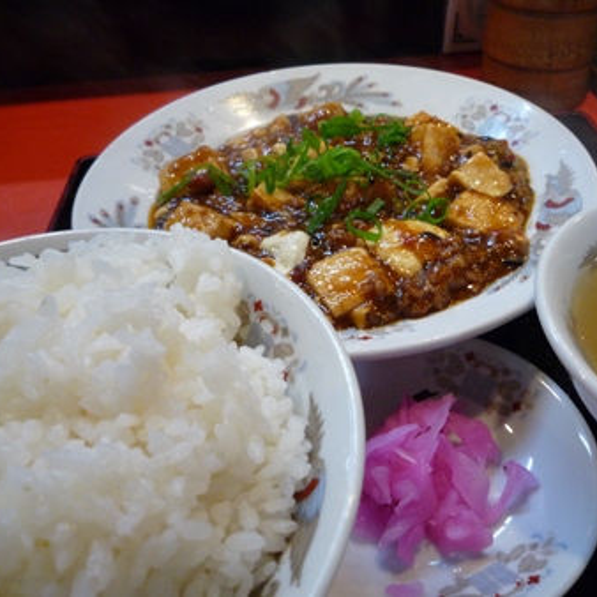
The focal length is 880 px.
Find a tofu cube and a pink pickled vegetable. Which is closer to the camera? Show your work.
Tofu cube: at (348, 279), depth ≈ 34.0 cm
Pink pickled vegetable: at (435, 481), depth ≈ 28.7 cm
Depths: 28.7 < 34.0
Closer to the camera: pink pickled vegetable
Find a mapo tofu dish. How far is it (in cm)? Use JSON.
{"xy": [359, 209], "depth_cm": 38.8}
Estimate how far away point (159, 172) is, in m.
0.402
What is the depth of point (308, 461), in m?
0.239
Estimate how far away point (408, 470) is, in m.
0.283
